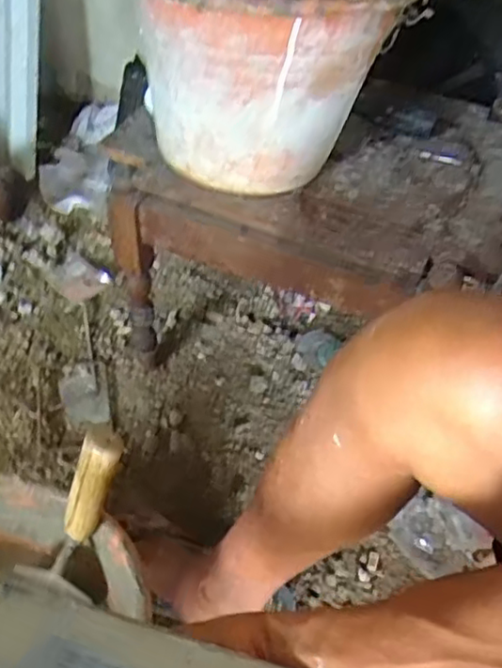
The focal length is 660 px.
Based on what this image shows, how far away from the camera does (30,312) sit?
103.3 centimetres

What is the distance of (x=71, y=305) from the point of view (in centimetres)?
104.9

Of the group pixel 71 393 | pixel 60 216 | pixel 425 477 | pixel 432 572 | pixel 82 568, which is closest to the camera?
pixel 425 477

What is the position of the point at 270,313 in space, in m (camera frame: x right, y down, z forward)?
(0.029, -0.030, 1.084)

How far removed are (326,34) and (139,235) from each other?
0.306 metres

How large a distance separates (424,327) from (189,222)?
39.1 cm

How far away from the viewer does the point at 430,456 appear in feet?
1.406

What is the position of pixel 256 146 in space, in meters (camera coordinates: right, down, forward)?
(0.003, -0.180, 0.674)

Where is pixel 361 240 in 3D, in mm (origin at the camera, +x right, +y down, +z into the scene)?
(109, -91, 694)

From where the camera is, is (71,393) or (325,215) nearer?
(325,215)

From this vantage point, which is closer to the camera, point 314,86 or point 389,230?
point 314,86

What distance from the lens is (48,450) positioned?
862mm

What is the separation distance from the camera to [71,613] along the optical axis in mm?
412

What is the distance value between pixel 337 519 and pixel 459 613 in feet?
0.503

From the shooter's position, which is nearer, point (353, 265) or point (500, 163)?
point (353, 265)

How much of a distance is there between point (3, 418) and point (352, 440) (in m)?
0.596

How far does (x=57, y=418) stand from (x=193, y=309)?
295 millimetres

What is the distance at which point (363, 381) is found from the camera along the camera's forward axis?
0.441m

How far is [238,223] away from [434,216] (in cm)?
21.1

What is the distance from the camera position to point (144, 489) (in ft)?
2.755

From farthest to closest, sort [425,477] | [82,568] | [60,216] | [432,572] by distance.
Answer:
[60,216], [432,572], [82,568], [425,477]

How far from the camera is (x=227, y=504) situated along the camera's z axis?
2.784 ft

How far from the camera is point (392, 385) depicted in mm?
421
